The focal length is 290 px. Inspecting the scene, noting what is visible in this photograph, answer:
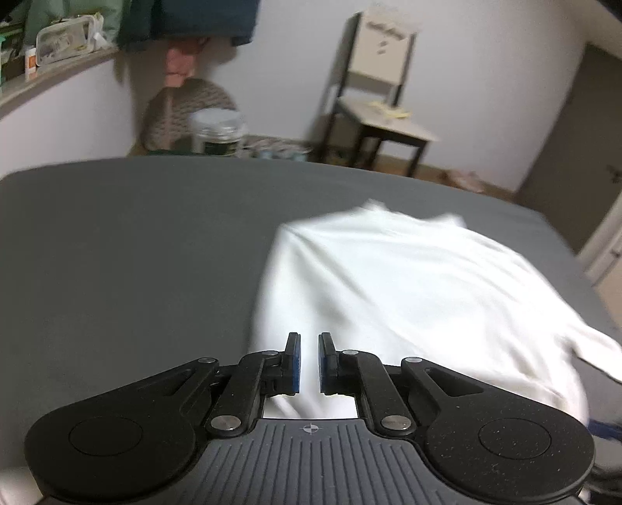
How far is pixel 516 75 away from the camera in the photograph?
1.294 m

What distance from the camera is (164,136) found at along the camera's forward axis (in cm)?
119.6

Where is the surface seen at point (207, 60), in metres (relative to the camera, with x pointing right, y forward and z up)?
(-0.499, 1.106, 1.034)

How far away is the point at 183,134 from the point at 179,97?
20.2 cm

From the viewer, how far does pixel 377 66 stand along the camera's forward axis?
120.7 cm

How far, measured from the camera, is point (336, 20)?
41.61 inches

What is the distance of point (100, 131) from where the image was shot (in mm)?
848

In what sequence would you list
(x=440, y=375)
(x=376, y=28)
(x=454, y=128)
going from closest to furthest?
(x=440, y=375) < (x=376, y=28) < (x=454, y=128)

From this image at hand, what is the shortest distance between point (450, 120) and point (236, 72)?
4.385ft

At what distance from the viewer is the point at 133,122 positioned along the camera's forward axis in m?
1.142

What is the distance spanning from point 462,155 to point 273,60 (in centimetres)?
141.9

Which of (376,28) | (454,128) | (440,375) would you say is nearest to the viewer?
(440,375)

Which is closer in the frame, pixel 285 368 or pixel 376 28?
pixel 285 368

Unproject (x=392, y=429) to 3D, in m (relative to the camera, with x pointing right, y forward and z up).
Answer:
(0.019, 0.056, -0.036)

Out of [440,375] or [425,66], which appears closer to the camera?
[440,375]

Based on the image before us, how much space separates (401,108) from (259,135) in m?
0.849

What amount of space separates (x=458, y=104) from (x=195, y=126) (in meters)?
1.565

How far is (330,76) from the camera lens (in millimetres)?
1297

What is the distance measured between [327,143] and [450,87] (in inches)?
35.33

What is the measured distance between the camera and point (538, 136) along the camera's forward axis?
66.53 inches

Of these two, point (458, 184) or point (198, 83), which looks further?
point (458, 184)

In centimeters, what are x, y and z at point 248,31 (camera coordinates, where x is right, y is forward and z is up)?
(-25.3, 91.2, 100.9)

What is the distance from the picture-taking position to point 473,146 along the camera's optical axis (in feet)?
5.639
